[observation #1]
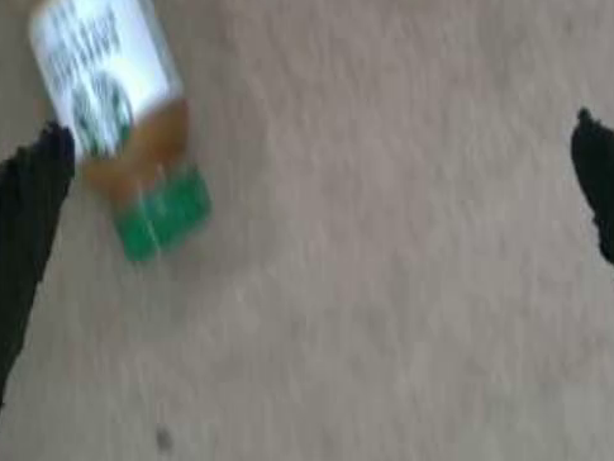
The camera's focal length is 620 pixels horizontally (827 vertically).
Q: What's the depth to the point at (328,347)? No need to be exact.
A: 270 mm or so.
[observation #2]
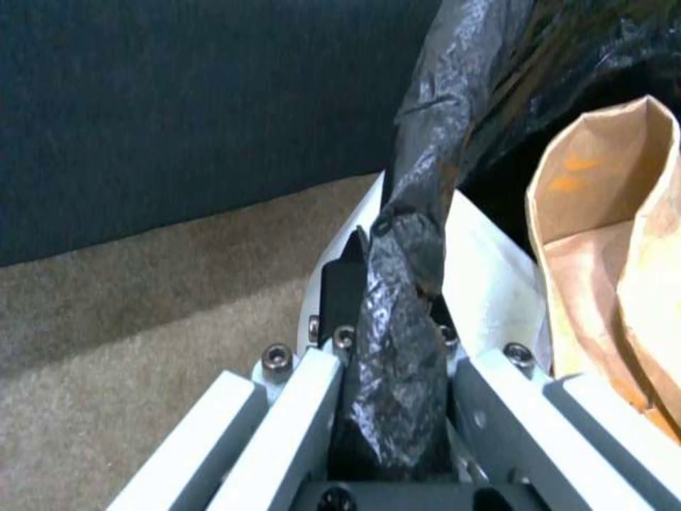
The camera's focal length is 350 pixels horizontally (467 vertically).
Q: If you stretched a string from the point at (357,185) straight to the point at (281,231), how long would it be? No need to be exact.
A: My estimate is 137 mm.
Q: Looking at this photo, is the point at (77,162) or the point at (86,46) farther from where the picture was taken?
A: The point at (77,162) is farther.
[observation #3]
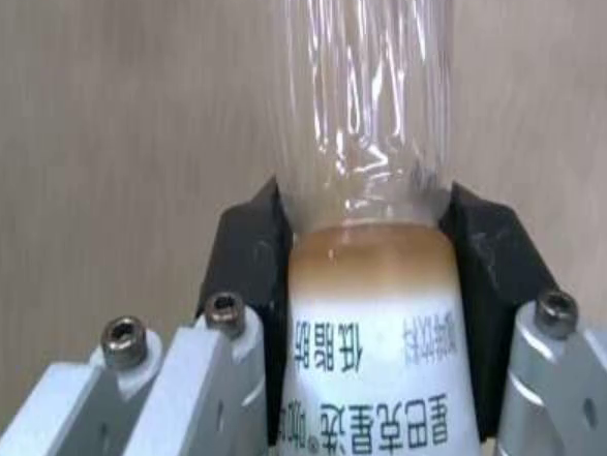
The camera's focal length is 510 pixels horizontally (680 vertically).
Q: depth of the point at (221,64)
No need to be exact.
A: 468 mm, roughly.
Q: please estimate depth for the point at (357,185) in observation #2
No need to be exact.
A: It's 549 mm away.
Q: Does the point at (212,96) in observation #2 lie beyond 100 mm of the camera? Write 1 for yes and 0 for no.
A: 1
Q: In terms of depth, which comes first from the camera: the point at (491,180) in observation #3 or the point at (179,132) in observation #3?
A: It's the point at (179,132) in observation #3.
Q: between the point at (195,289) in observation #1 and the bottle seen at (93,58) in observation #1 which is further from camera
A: Probably the point at (195,289) in observation #1.
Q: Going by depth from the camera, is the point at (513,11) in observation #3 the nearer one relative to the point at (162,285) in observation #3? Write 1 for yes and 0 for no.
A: 0
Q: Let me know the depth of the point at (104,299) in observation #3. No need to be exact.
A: Roughly 338 mm.
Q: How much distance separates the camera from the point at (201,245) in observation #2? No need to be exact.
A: Its depth is about 449 mm.
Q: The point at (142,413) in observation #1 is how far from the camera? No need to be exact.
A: The point at (142,413) in observation #1 sits about 247 mm away.
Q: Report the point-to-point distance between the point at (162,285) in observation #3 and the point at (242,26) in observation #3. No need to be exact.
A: Approximately 236 mm.
